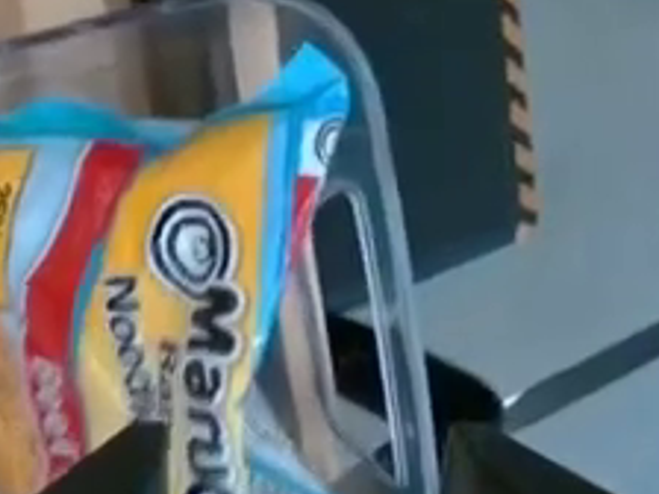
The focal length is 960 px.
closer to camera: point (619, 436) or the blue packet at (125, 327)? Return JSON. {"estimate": "blue packet at (125, 327)"}
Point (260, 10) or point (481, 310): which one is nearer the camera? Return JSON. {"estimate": "point (260, 10)"}
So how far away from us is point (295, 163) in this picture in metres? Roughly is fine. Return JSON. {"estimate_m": 0.2}
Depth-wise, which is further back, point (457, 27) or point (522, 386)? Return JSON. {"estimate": "point (522, 386)"}
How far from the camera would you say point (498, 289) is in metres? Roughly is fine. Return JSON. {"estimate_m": 1.5}
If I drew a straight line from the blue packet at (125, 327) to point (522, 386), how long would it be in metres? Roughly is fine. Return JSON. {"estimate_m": 1.4}
